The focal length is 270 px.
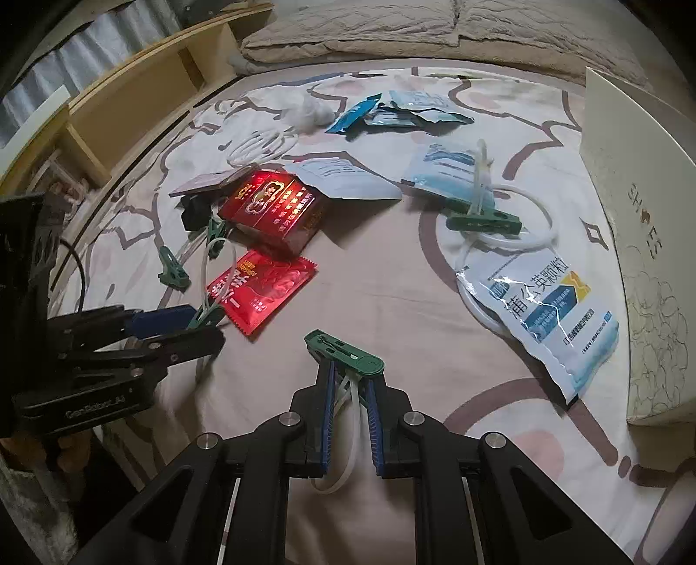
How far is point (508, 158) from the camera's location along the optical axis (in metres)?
0.197

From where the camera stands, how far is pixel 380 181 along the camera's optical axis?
189mm

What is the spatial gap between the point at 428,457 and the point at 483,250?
128 mm

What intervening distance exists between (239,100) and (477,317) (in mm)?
561

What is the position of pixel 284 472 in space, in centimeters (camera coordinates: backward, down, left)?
(-6.2, 4.8, 1.8)

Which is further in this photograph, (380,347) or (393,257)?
(393,257)

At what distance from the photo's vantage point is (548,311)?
0.114m

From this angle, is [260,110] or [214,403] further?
[260,110]

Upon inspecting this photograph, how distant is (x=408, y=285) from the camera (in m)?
0.154

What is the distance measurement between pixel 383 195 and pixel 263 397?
0.154 m

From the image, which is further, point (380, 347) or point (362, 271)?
point (362, 271)

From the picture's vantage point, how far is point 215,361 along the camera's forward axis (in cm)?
15.6

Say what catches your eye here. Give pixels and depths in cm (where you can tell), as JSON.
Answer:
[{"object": "white shoe box", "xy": [640, 244]}, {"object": "white cord", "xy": [348, 435]}, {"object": "white-blue medicine pouch", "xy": [544, 309], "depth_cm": 11.6}, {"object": "pale blue pouch", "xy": [453, 167], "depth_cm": 16.8}]

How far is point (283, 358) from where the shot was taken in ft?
0.485

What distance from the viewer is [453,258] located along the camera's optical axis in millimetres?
156

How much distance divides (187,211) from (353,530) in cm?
29.0

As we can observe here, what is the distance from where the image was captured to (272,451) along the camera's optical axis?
0.066 metres

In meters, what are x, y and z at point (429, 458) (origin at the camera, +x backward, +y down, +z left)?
(-0.063, 0.044, -0.022)
